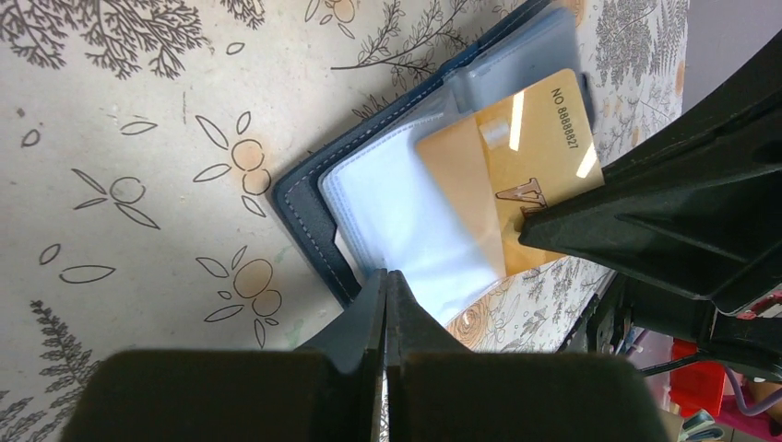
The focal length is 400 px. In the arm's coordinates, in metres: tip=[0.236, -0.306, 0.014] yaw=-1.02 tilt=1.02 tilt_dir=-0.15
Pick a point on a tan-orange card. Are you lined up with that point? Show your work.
Tan-orange card: pixel (512, 163)
Going straight down, the gripper lands at: (371, 270)
Offset right in the image ≈ 0.029 m
Offset up in the image ≈ 0.042 m
Image right, in the arm's axes = (cos(yaw), sin(yaw)) = (cos(-1.02), sin(-1.02)) = (0.523, -0.852)
Image up, in the arm's axes = (-sin(yaw), cos(yaw)) = (0.852, 0.523)
Move = offset right × image right + offset up × image up = 0.029 × (0.523, -0.852) + 0.042 × (0.852, 0.523) = (0.051, -0.003) m
Target = tip + move = (0.236, -0.306) + (0.051, -0.003) = (0.287, -0.309) m
Length of the move = √(0.051² + (-0.003)²) = 0.051 m
Lined up (within 0.02 m)? 0.051 ≥ 0.02, so no
